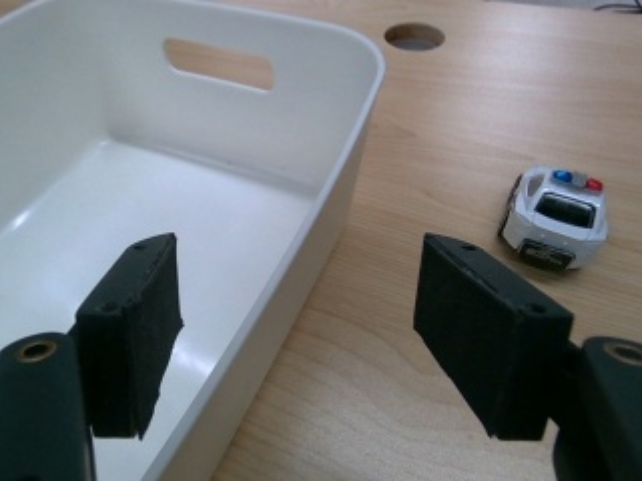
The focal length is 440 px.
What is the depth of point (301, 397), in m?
0.19
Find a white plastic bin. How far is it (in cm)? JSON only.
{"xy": [43, 149], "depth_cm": 27.0}
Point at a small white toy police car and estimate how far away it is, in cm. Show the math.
Pixel: (554, 227)
Edge pixels: (546, 266), (565, 170)
Size in pixels = √((565 − 546)² + (266 − 170)²) = 98 px
Actual size ≈ 4.6 cm
Distance from the camera = focal length × actual size ÷ size in pixels = 440 × 4.6 ÷ 98 = 20.7 cm
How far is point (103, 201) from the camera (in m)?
0.27
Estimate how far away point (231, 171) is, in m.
0.28
